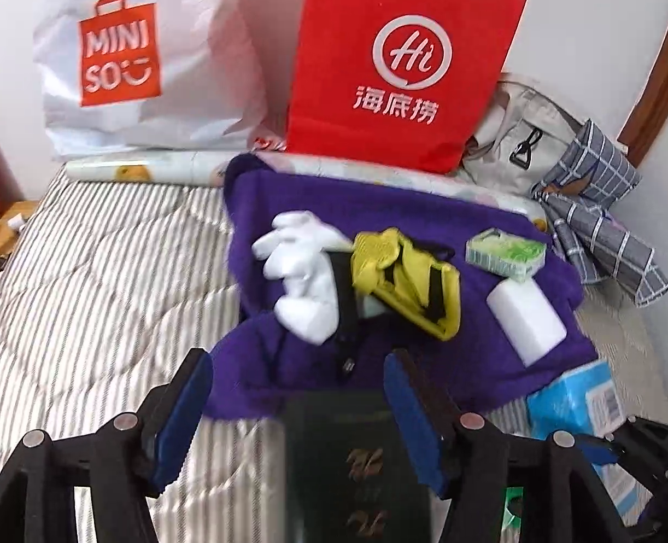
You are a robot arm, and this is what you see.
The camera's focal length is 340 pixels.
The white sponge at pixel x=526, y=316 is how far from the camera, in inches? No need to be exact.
11 inches from the camera.
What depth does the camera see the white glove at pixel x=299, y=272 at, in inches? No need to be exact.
9 inches or so.
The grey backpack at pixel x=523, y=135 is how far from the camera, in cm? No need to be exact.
Roughly 39 centimeters.
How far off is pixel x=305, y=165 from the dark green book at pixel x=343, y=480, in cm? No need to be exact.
Around 27 centimeters.
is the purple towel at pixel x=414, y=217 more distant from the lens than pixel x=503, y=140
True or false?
false
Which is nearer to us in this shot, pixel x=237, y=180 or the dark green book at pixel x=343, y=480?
The dark green book at pixel x=343, y=480 sits closer.
